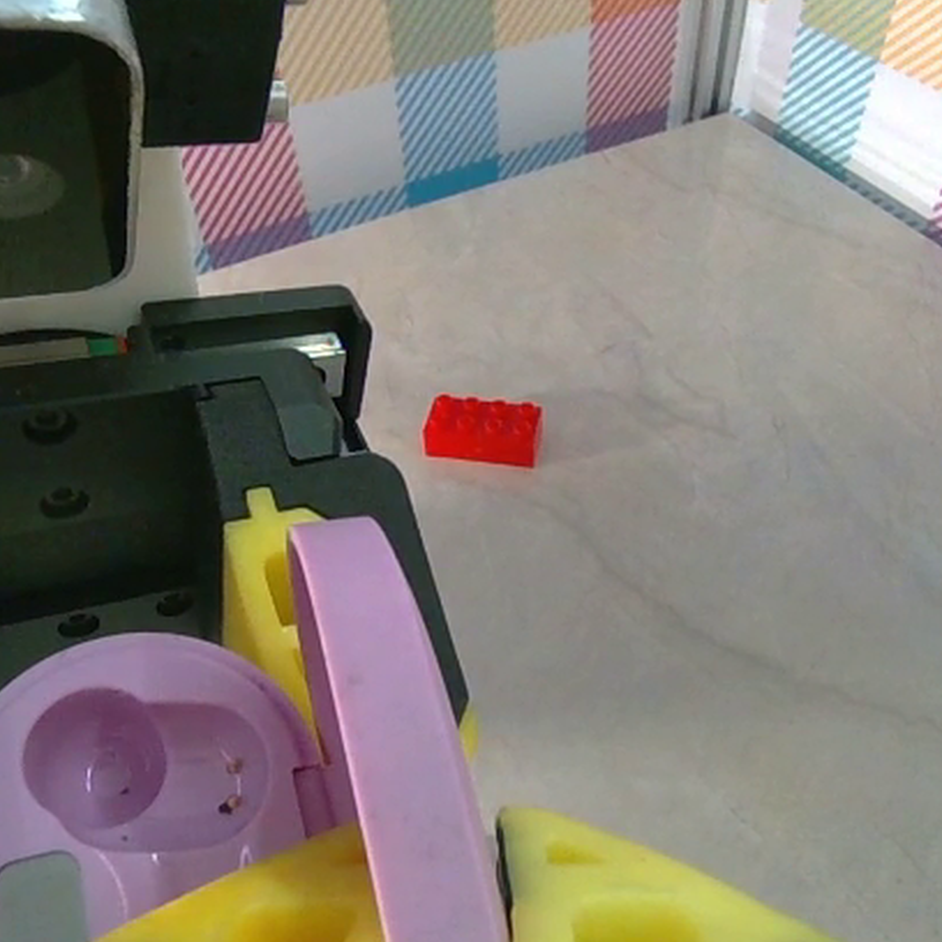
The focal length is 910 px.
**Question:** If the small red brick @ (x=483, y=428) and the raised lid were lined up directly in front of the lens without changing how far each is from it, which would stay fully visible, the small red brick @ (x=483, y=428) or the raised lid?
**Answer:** The raised lid

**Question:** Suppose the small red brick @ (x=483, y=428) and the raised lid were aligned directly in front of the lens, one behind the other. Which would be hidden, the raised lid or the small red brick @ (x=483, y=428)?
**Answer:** The small red brick

